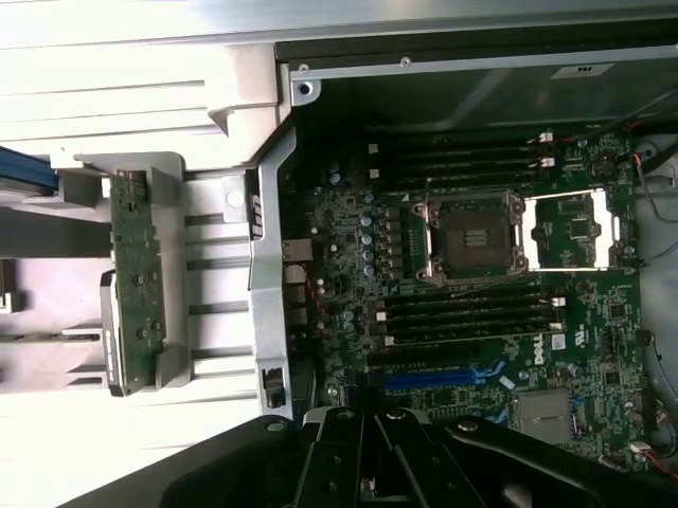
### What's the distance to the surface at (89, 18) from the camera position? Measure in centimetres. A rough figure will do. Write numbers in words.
Thirty-six centimetres

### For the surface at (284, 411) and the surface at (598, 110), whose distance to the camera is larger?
The surface at (598, 110)

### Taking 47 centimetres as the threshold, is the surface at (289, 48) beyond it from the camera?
Nope

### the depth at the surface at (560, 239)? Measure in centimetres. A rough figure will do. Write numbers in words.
Thirty-six centimetres

